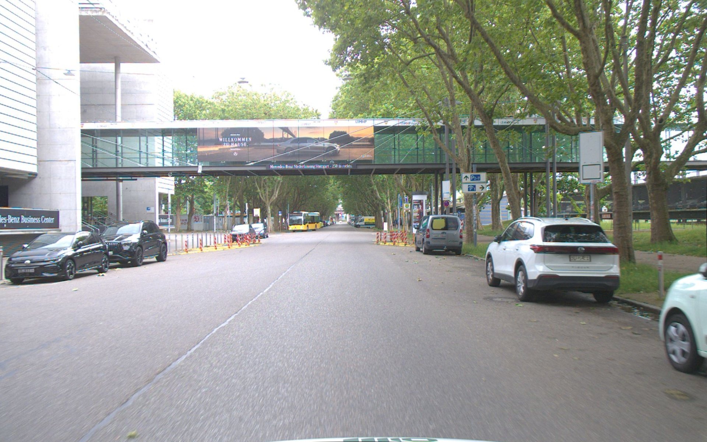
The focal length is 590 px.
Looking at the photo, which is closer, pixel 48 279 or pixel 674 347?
pixel 674 347

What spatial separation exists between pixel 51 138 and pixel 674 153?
34.6 m

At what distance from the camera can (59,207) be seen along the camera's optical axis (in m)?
34.5

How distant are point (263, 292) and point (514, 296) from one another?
5.38m

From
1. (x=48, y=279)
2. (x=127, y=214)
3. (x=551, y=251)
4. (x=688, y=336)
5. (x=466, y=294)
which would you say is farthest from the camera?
(x=127, y=214)

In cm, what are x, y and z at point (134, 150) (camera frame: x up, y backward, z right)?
(427, -3968, -1500)

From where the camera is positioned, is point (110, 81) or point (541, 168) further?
point (110, 81)

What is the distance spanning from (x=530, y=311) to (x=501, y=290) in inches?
119

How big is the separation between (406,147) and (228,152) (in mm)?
12116

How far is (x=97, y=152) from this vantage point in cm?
4014

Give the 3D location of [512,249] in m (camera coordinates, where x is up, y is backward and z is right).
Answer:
(-0.67, -12.94, 3.32)

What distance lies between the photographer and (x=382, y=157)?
1590 inches

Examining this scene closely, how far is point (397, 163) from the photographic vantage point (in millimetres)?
39932

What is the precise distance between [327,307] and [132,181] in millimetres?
42444

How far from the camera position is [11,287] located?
57.4 feet

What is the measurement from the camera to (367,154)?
1592 inches

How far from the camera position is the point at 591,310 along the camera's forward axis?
10.7 meters

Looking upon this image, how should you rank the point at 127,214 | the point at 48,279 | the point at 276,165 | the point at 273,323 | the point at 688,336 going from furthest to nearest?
1. the point at 127,214
2. the point at 276,165
3. the point at 48,279
4. the point at 273,323
5. the point at 688,336

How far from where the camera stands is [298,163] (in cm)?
4028

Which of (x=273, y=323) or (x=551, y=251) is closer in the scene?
(x=273, y=323)

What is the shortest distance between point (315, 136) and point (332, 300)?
29.7 metres

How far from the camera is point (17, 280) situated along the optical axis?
17360mm

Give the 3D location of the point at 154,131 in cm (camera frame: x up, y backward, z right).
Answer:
(593, -4317, -1488)
